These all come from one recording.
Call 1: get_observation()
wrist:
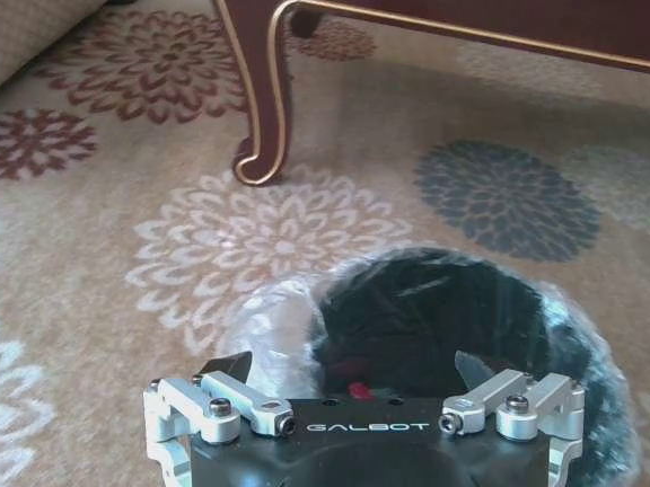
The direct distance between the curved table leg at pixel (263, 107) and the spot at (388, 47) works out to 78.6 centimetres.
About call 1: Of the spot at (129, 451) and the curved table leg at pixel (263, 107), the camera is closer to the spot at (129, 451).
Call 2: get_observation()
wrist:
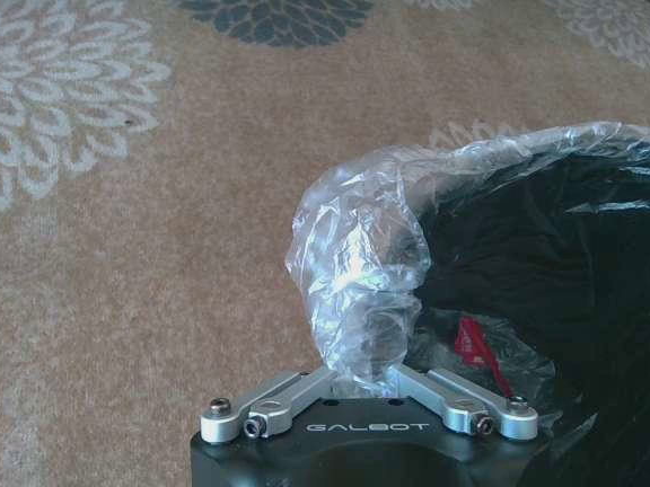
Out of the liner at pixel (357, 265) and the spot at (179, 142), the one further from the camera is the spot at (179, 142).
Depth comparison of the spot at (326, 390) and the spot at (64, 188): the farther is the spot at (64, 188).
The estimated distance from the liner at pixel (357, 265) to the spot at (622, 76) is 95.8 centimetres.
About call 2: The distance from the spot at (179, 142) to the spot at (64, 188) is 14.2 centimetres.
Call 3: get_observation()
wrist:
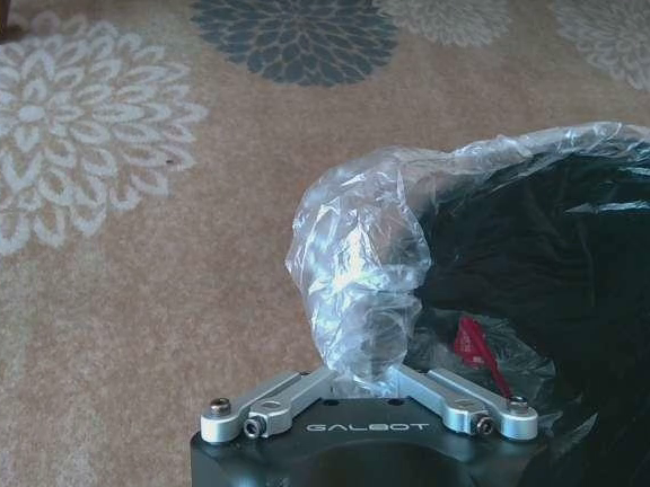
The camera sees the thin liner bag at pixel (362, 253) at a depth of 15.4 centimetres.
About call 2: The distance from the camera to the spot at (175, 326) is 44.5 centimetres.
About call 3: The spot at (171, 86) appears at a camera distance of 67.3 centimetres.
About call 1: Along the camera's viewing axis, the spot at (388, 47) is 131.7 centimetres out.
